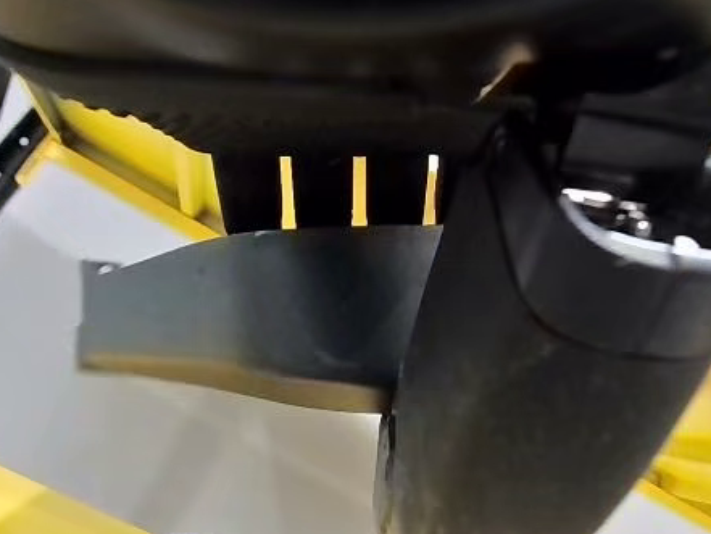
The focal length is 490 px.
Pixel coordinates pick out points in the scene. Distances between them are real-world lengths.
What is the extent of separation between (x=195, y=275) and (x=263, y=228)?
1.07 inches

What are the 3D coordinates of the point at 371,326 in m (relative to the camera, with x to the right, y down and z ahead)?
(0.003, 0.012, 0.099)

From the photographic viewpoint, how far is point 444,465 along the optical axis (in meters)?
0.083

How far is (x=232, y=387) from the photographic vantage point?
0.107 m

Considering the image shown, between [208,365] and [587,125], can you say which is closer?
[587,125]

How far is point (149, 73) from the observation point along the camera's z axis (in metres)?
0.059

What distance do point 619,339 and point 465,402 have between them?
25 millimetres

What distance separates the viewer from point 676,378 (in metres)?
0.067

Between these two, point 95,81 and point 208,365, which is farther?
point 208,365

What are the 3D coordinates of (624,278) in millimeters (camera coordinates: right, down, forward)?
(33, 1, 59)

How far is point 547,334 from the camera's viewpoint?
6.7cm

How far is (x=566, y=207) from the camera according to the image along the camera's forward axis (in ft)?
0.196

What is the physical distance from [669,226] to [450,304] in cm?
3.2

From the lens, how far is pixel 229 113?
2.55 inches

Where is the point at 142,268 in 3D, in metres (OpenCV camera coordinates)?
(-0.050, 0.000, 0.117)

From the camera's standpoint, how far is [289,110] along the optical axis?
0.062m

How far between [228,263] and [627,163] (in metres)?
0.082

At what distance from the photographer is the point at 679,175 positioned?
6.3cm

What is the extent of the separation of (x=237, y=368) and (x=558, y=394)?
0.208ft

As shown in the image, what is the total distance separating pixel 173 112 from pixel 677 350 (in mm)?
73

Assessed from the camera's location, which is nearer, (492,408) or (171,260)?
(492,408)
